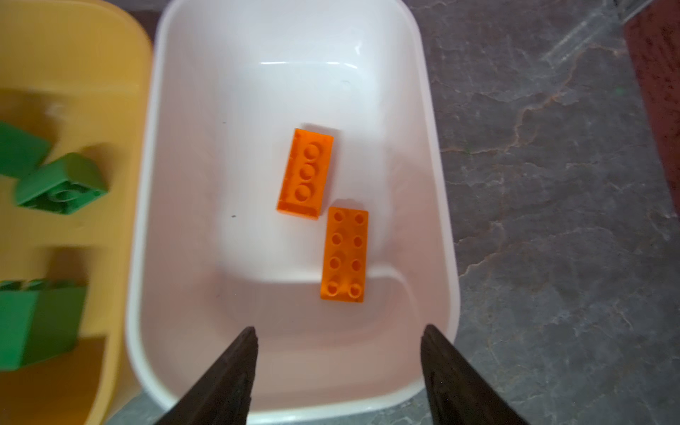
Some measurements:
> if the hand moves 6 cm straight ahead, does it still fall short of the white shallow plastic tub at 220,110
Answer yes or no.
yes
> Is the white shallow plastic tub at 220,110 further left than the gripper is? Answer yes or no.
yes
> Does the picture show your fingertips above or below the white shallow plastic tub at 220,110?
below
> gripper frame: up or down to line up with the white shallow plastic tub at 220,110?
up
